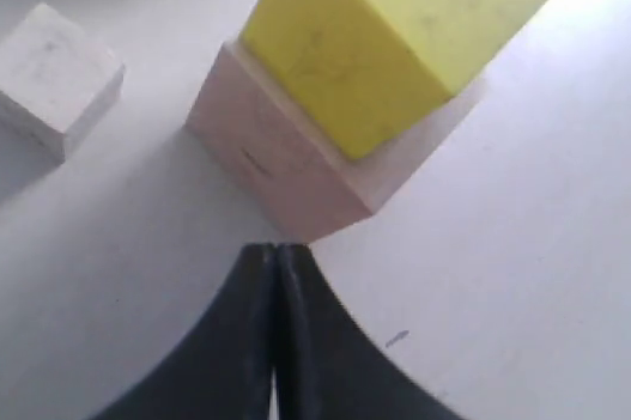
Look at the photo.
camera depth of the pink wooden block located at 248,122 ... 225mm
